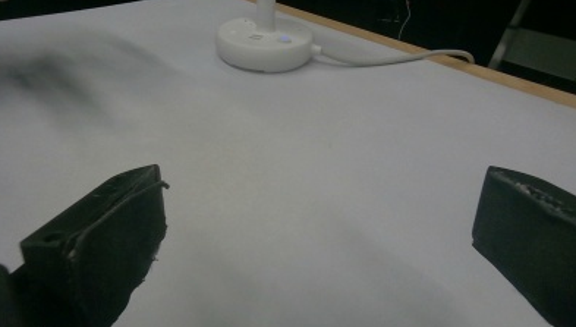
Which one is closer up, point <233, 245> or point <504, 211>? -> point <504, 211>
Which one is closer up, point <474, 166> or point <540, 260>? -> point <540, 260>
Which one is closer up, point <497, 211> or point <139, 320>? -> point <497, 211>
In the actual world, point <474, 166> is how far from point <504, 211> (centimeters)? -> 19.9 centimeters
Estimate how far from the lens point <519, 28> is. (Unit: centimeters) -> 145.8 centimeters
